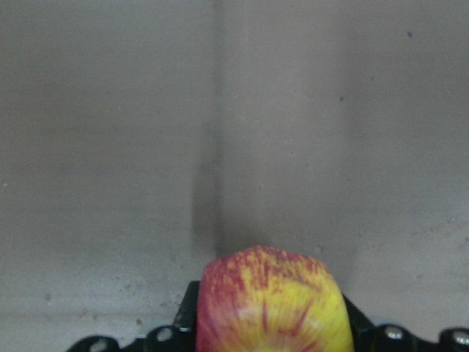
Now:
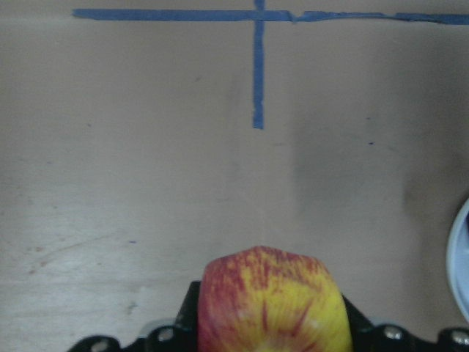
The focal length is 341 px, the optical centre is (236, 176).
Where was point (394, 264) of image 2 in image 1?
out of view
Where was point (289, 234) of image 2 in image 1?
out of view
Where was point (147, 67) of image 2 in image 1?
out of view
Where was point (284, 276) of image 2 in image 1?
moved
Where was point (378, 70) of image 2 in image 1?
out of view
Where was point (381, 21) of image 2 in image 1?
out of view
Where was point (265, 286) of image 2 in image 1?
moved
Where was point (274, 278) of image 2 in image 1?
moved
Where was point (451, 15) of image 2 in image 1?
out of view
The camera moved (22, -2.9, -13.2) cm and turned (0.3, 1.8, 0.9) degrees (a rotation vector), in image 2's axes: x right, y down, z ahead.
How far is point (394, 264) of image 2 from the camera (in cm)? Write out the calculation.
Match in image 1: out of view, so can't triangulate
Depth: about 33.1 cm
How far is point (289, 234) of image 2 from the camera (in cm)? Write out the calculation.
Match in image 1: out of view, so can't triangulate
Depth: about 32.2 cm
